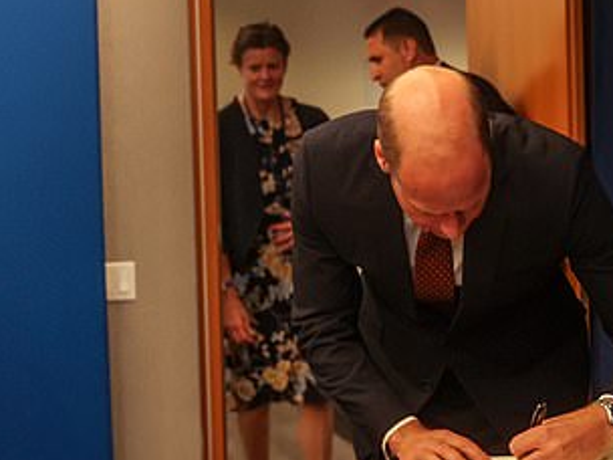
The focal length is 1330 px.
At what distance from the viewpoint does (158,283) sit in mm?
3841

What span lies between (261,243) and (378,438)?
2137 mm

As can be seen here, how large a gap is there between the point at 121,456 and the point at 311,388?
2.60 feet

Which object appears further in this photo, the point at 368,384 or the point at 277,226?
the point at 277,226

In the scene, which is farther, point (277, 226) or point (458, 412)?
point (277, 226)

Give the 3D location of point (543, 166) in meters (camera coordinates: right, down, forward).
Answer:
(0.39, -0.10, 2.17)

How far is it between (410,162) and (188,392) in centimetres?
212

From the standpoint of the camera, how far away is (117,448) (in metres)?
3.85

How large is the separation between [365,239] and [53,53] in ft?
4.88

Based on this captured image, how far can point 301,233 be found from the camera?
238 centimetres

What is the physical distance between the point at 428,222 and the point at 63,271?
1648mm

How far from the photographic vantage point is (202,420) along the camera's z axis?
4010 mm

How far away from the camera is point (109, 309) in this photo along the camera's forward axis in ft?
12.5

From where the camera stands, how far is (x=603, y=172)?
3.79m

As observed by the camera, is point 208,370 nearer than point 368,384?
No

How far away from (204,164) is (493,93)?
2.91ft

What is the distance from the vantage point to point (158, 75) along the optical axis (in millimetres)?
3766

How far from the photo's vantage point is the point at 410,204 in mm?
2005

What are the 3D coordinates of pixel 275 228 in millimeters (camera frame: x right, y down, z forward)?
(-103, -3, 4339)

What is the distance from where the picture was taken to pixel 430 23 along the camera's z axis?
8031 millimetres

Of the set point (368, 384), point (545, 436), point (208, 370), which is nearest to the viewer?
point (545, 436)

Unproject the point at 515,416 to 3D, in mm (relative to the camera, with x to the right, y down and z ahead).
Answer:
(359, 321, 2288)

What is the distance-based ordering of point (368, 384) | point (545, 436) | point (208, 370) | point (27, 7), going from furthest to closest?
point (208, 370)
point (27, 7)
point (368, 384)
point (545, 436)
